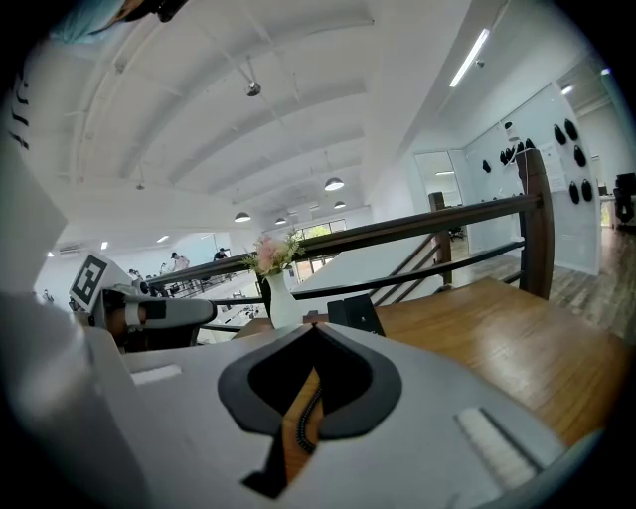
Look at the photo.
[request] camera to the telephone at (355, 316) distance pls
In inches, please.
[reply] It's 17.5 in away.
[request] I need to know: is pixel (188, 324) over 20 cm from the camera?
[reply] no
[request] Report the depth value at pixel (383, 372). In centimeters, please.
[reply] Its depth is about 5.0 cm.
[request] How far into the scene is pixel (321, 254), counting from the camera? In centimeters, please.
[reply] Its depth is about 66.9 cm.
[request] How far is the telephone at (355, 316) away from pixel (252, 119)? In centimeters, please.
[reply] Looks like 428.8 cm.
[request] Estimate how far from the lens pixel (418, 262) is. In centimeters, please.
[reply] That's 182.6 cm.
